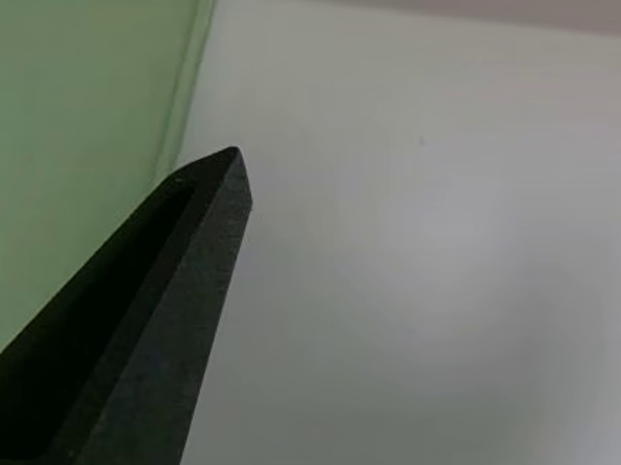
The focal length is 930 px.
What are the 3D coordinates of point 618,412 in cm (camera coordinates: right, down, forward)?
(8.3, 5.0, 24.2)

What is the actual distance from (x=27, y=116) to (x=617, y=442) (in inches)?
7.61

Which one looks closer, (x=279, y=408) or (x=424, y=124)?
(x=279, y=408)

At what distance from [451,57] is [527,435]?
12.1 centimetres

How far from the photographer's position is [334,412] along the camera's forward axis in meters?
0.251

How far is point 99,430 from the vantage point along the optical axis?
3.24 inches

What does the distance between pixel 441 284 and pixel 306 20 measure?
9.9 cm

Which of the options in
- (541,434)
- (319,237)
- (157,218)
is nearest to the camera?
(157,218)

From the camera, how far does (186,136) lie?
0.289 metres

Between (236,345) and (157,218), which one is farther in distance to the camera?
(236,345)

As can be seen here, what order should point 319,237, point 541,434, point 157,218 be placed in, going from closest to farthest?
point 157,218, point 541,434, point 319,237

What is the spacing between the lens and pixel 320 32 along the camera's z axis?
0.982 ft

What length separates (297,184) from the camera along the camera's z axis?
0.913 feet

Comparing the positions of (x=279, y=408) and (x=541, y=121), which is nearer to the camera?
(x=279, y=408)

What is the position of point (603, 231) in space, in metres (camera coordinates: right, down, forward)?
(0.086, 0.000, 0.263)

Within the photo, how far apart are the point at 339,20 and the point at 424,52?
0.097 feet

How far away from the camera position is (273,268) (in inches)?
10.60

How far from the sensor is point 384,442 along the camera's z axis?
24.6cm

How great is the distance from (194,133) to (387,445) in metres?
0.109

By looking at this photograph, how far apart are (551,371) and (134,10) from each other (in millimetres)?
170

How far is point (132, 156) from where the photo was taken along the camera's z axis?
28.6cm

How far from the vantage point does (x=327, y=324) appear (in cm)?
26.1

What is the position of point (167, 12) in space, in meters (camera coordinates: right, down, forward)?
(-0.043, -0.069, 0.305)
